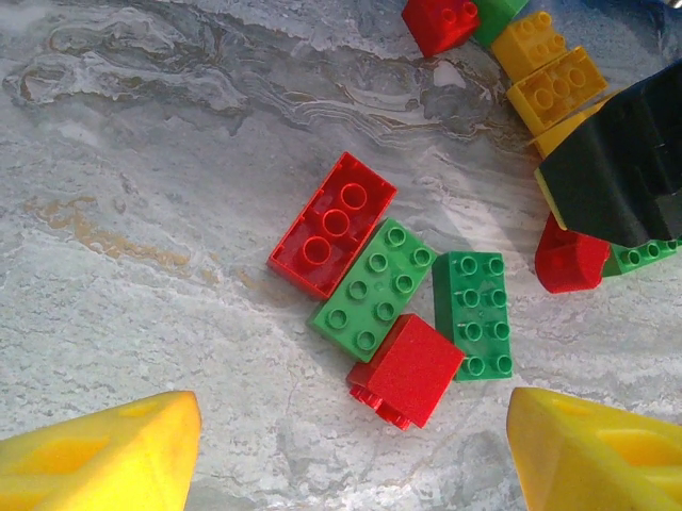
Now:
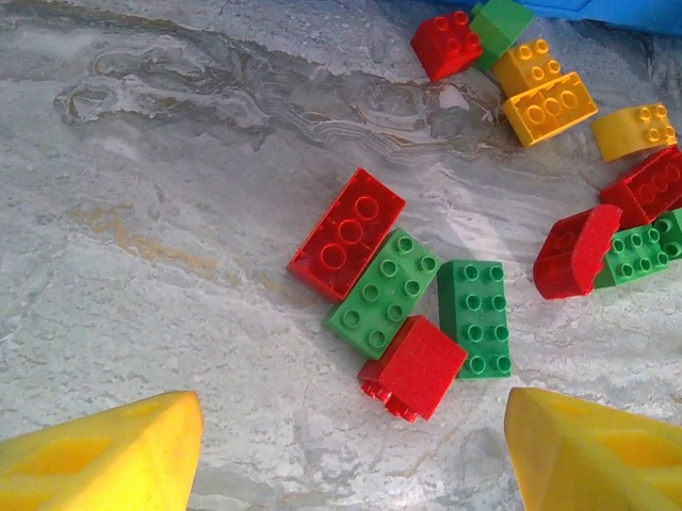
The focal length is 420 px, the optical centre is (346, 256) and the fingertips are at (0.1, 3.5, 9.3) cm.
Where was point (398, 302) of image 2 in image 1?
[388, 300]
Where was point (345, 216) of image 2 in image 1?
[330, 206]
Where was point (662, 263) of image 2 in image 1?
[670, 248]
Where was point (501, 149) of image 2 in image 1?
[500, 130]
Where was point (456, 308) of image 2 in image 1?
[453, 304]
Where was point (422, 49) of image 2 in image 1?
[414, 21]
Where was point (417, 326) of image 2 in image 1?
[409, 326]
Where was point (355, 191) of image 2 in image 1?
[340, 178]
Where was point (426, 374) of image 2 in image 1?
[420, 378]
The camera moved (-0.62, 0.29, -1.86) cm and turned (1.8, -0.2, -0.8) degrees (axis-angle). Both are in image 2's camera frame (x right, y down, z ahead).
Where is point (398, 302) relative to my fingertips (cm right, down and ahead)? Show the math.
Match in image 1: (388, 300)
Lens distortion: small, but there's too little parallax to triangulate reliably
Depth by eye ≈ 21.3 cm
Right of the camera = (x - centre x) * depth / focal length = (398 - 346) * 21.3 / 420 = 2.6 cm
Down from the camera = (y - centre y) * depth / focal length = (302 - 256) * 21.3 / 420 = 2.3 cm
From the fingertips = (right, down, depth) - fingertips = (2.6, 2.3, 21.3) - (0.1, 3.5, 9.3) = (2.5, -1.2, 12.0) cm
Between the fingers? no
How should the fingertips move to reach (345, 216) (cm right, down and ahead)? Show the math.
Match in image 1: (330, 206)
Lens distortion: small
Corrected for the turn = (330, 206) rotated by (-1.8, 0.2, 0.8) degrees = (332, 219)
Shift in x = 332 - 345 = -13 px
Pixels from centre = 332 - 346 = -14 px
Depth = (focal length * move right - pixels from centre * move ahead) / shift = (420 * (-0.62) - (-14) * (-1.86)) / (-13) = (-260.4 - 26.04) / (-13) = -286.44 / (-13) = 22.0 cm
Right of the camera = (x - centre x) * depth / focal length = (345 - 346) * 22.0 / 420 = -0.1 cm
Down from the camera = (y - centre y) * depth / focal length = (216 - 256) * 22.0 / 420 = -2.1 cm
From the fingertips = (right, down, depth) - fingertips = (-0.1, -2.1, 22.0) - (0.1, 3.5, 9.3) = (-0.2, -5.6, 12.7) cm
Between the fingers? no
